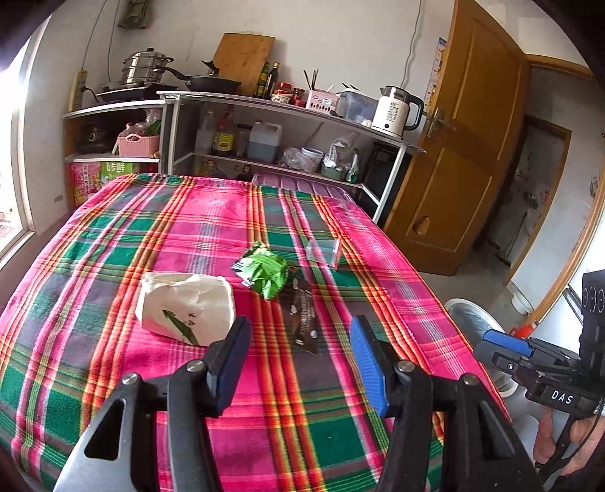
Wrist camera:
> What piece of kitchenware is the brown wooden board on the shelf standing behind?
A black pan
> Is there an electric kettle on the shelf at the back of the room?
Yes, a white and black kettle stands at the right end of the shelf.
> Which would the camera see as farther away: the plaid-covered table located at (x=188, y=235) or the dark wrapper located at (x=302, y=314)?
The plaid-covered table
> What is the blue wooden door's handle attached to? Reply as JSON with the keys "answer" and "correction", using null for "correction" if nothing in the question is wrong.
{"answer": "the open door on the right", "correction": "The wooden door is brown, not blue."}
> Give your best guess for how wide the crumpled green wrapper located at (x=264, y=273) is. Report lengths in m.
Around 0.044 m
